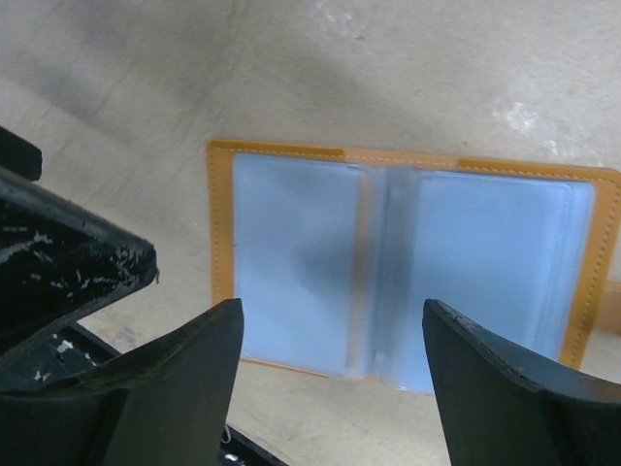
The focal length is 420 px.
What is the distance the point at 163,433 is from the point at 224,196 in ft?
0.37

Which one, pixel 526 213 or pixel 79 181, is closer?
pixel 526 213

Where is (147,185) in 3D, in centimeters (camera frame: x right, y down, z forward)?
(-7.4, -2.1, 19.7)

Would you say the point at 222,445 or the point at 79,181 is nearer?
the point at 79,181

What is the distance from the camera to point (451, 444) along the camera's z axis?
0.354 feet

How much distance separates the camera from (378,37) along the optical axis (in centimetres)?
15.1

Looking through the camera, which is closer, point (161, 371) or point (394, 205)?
point (161, 371)

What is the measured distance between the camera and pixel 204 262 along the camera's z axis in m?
0.20

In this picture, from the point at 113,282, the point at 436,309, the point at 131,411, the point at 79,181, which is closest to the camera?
the point at 131,411

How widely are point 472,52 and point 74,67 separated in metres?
0.17

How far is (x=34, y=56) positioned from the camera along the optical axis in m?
0.20

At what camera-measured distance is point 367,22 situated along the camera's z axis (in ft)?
0.49

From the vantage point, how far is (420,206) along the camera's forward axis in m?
0.15

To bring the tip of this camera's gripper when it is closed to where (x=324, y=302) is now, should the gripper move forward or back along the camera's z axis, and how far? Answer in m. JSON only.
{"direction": "forward", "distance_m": 0.028}

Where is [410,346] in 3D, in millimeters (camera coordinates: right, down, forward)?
(41, 46, 168)

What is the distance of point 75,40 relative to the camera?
186 millimetres

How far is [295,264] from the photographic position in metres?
0.18

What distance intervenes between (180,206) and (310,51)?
89 millimetres

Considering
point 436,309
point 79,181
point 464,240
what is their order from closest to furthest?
1. point 436,309
2. point 464,240
3. point 79,181

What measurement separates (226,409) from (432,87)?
128 mm

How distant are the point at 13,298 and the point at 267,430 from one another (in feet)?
0.53

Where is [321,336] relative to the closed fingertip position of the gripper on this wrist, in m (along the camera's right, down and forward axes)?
(-0.003, 0.016, 0.033)

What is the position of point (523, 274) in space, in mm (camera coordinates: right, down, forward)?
(78, 15, 150)

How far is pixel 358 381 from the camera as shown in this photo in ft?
0.62

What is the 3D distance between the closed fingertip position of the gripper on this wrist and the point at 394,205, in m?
0.05

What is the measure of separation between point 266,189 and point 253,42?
0.06 m

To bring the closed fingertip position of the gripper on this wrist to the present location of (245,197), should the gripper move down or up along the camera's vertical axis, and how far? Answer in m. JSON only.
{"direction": "up", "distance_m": 0.043}
